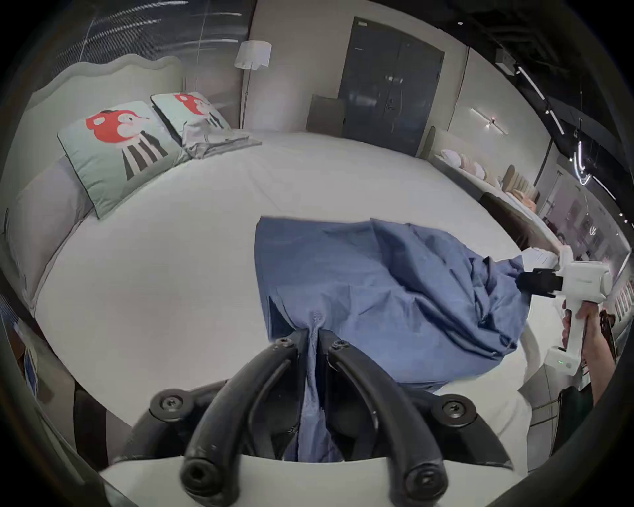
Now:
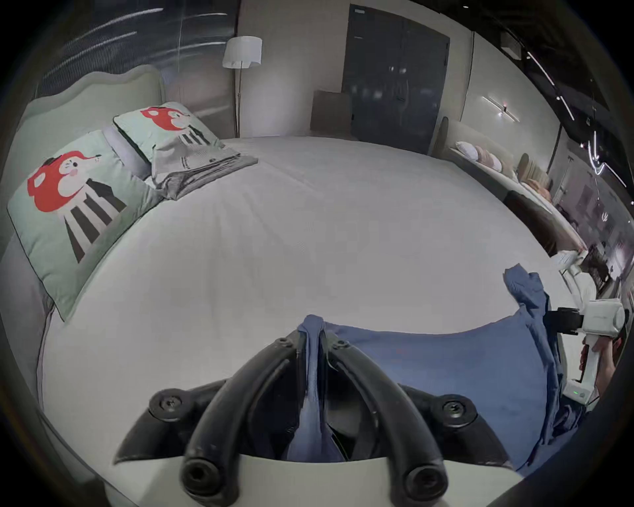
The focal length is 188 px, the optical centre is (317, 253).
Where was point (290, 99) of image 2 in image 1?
[291, 101]
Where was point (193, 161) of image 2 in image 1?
[212, 138]
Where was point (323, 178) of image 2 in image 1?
[307, 155]
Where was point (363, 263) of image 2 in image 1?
[322, 188]
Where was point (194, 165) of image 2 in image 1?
[213, 141]
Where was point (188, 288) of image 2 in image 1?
[217, 190]
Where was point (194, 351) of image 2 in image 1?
[218, 210]
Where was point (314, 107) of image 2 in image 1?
[311, 110]
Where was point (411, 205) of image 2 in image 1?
[367, 174]
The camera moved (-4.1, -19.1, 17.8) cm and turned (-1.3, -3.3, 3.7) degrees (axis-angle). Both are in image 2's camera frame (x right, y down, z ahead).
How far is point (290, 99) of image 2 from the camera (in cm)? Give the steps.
In image 1: (291, 101)
Lens distortion: too large to triangulate
Estimated depth ≈ 181.6 cm
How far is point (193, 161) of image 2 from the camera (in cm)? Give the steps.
In image 1: (212, 138)
Lens distortion: too large to triangulate
Estimated depth ≈ 51.0 cm
